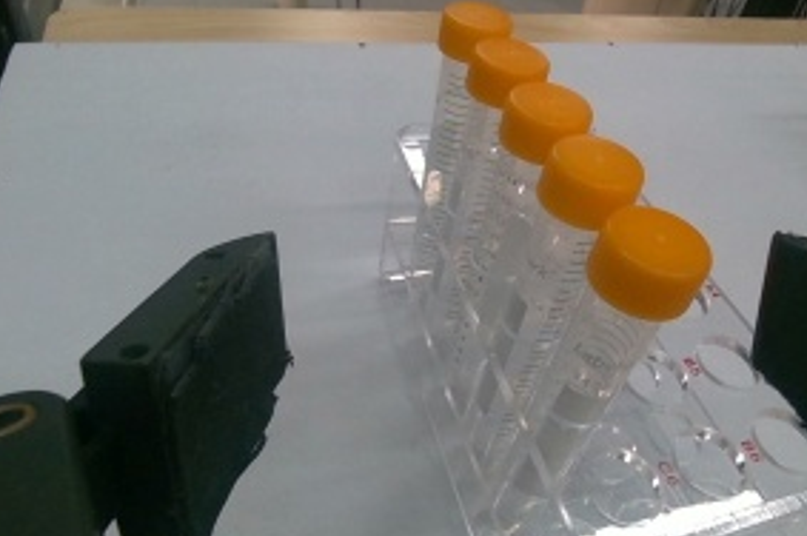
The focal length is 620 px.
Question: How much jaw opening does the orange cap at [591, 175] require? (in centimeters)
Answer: About 1.9 centimeters.

